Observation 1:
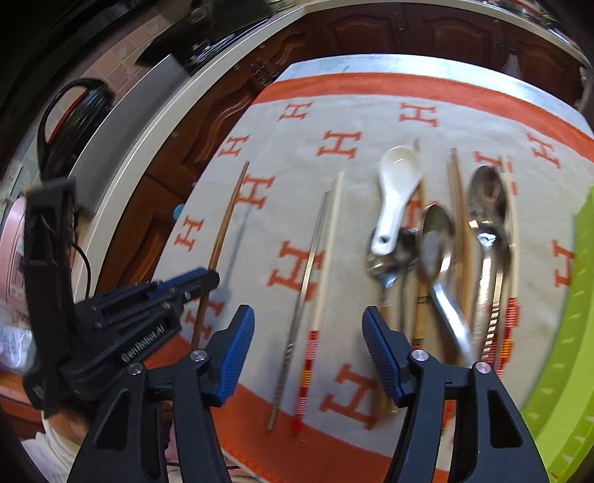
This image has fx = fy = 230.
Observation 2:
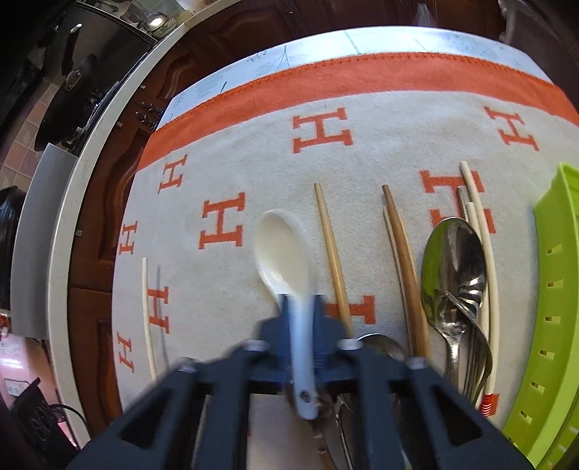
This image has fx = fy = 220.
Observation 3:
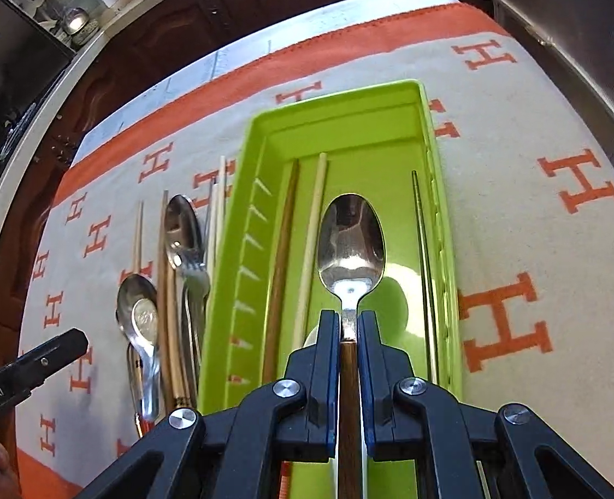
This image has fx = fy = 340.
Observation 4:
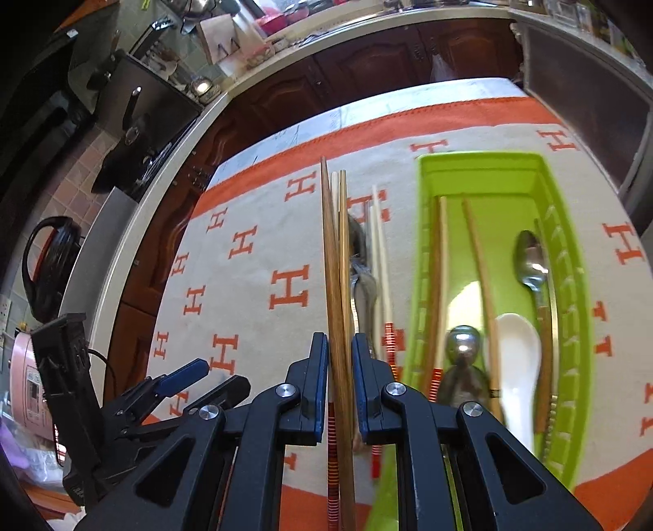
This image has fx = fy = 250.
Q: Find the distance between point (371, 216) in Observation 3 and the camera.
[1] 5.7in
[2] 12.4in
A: 1
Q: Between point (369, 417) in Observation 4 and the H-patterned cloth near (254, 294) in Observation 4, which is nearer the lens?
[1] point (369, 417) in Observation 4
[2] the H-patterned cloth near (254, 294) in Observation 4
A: 1
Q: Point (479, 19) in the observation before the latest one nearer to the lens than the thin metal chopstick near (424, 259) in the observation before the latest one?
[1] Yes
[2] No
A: 2
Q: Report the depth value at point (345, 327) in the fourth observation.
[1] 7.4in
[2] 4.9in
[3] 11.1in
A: 2
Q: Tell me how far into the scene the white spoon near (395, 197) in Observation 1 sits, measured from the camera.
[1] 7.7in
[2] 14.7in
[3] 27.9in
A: 1
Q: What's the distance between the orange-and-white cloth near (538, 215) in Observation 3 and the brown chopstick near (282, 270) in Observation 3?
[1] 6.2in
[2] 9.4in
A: 1
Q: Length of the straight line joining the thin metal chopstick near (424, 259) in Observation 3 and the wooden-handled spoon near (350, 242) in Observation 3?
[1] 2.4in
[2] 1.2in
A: 1
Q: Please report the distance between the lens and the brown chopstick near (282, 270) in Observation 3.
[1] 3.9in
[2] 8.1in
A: 2
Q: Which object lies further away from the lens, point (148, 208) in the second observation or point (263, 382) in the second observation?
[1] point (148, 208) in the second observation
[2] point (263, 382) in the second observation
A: 1
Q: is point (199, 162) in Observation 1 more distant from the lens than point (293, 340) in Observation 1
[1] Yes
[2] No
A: 1
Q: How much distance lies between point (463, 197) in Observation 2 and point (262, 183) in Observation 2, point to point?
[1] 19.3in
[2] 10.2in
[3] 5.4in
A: 3
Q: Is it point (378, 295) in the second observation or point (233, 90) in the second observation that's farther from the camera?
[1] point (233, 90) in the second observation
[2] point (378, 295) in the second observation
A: 1
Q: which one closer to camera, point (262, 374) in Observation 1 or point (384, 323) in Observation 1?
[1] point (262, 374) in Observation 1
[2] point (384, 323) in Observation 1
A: 2
